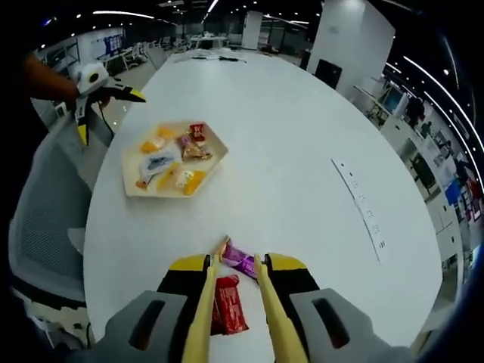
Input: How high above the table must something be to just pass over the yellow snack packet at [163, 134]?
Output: 2.3 cm.
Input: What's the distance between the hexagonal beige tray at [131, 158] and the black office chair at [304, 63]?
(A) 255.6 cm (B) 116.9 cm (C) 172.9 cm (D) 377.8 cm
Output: (D)
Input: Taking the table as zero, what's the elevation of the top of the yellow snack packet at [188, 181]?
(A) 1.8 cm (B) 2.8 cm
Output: (B)
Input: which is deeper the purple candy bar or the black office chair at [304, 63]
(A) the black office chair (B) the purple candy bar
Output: (A)
